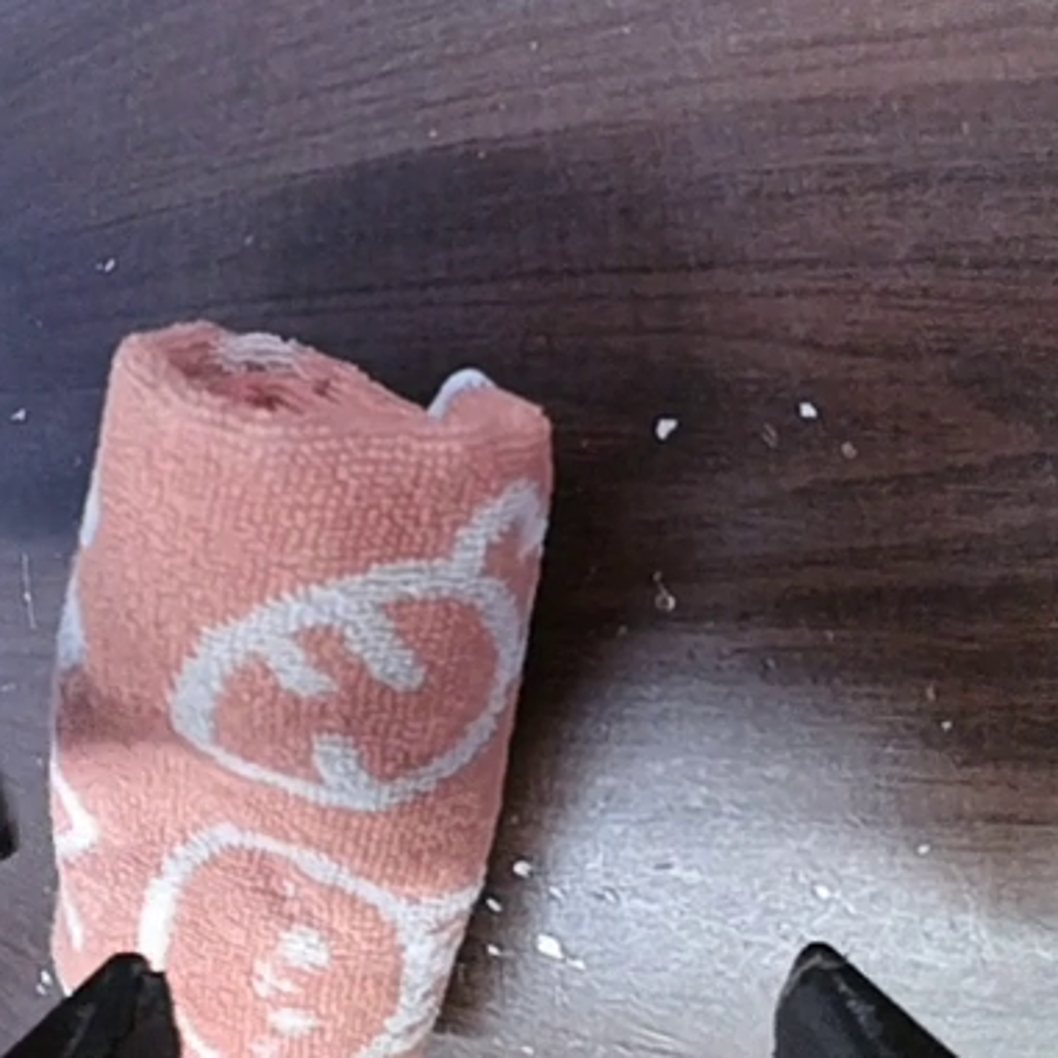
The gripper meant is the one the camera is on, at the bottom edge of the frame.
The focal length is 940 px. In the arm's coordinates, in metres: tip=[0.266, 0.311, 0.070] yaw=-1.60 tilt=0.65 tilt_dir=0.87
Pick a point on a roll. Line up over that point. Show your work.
Roll: pixel (298, 745)
Where the gripper would land: (657, 834)
Error right in the image ≈ -0.029 m
Error up in the image ≈ 0.025 m
Image right, in the arm's axes = (cos(yaw), sin(yaw)) = (cos(-1.60), sin(-1.60)) = (-0.029, -1.000)
Image up, in the arm's axes = (-sin(yaw), cos(yaw)) = (1.000, -0.029)
Move = error right · image right + error up · image up = -0.029 · (-0.029, -1.000) + 0.025 · (1.000, -0.029) = (0.026, 0.028) m
Goal = tip + move = (0.266, 0.311) + (0.026, 0.028) = (0.292, 0.339) m
Distance to move = √(0.026² + 0.028²) = 0.038 m
Lined up before moving (within 0.02 m)? 0.038 ≥ 0.02, so no
